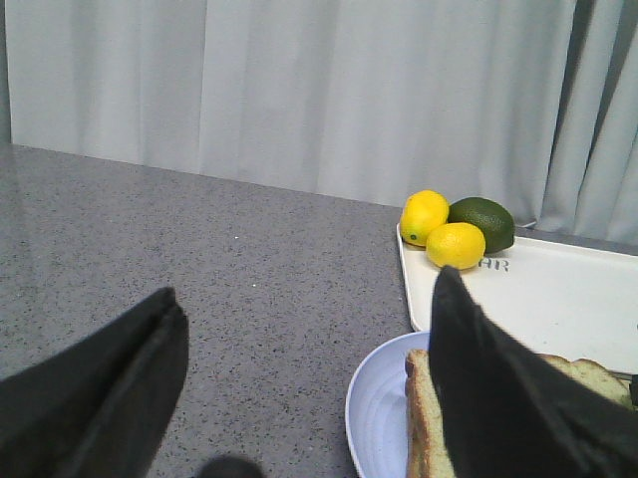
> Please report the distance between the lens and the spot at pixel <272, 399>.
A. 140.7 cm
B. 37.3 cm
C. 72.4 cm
B. 37.3 cm
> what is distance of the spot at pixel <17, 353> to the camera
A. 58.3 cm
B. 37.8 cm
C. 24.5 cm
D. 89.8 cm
B. 37.8 cm
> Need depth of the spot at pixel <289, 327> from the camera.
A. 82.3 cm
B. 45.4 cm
B. 45.4 cm
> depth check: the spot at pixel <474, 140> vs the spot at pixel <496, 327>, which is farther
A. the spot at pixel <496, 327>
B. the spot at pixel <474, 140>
B. the spot at pixel <474, 140>
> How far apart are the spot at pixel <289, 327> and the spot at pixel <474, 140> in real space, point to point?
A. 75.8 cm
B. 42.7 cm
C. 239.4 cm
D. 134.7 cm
B. 42.7 cm
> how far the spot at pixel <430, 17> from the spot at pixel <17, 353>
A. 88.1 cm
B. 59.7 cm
B. 59.7 cm
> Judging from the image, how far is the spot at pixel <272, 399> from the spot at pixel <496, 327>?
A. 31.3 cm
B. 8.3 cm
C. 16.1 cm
A. 31.3 cm
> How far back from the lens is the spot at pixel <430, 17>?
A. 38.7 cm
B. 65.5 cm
B. 65.5 cm
